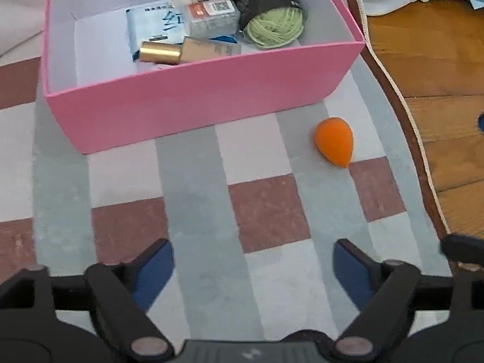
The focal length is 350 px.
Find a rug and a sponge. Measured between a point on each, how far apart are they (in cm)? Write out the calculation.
Rug: at (198, 202), depth: about 32.4 cm
Sponge: at (334, 141), depth: about 34.2 cm
Offset in the image plane: about 14.4 cm
Depth offset = 34.2 - 32.4 = 1.8 cm
Total distance = sqrt(offset in the image plane^2 + depth offset^2) = sqrt(14.4^2 + 1.8^2) = 14.5 cm
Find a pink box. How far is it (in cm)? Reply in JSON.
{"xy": [198, 105], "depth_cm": 31.0}
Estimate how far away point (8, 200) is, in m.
0.289
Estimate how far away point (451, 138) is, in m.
0.418
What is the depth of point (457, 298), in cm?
7.2
